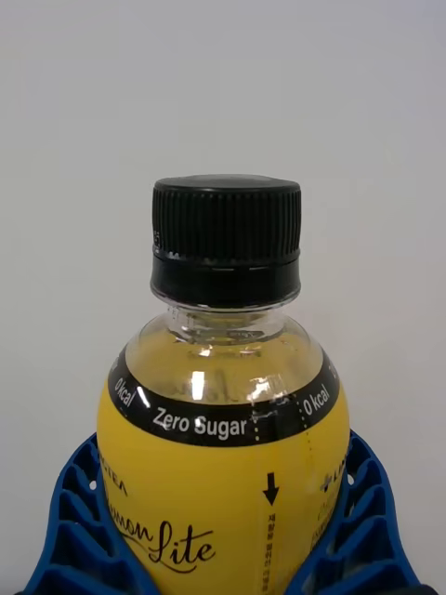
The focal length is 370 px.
Q: Depth to the point at (48, 133), please. In inches, please. Number only.
A: 9.5
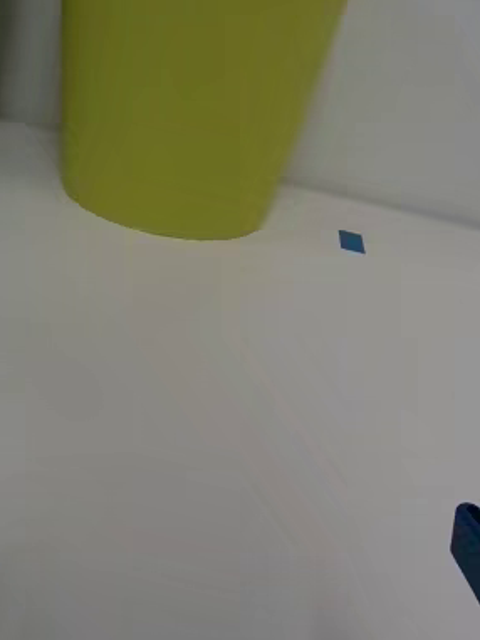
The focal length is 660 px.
Q: Depth to the point at (432, 269), please. In inches, please. Number only.
A: 19.9
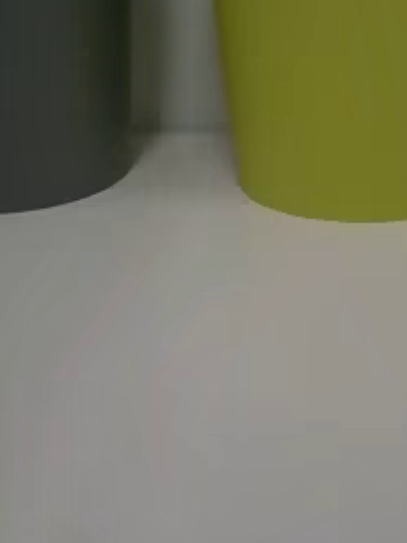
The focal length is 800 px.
Q: Depth to the point at (391, 304), please. In inches, please. Number only.
A: 14.6
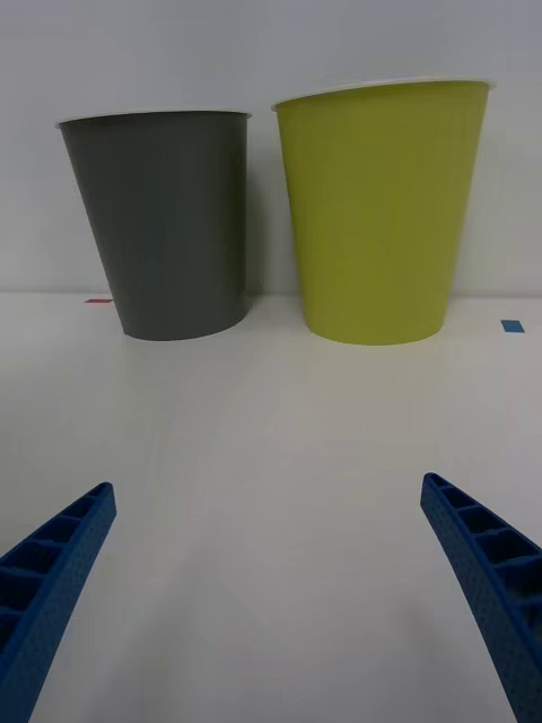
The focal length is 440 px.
Q: Depth to the point at (318, 684), please. In inches, please. Number only.
A: 6.6
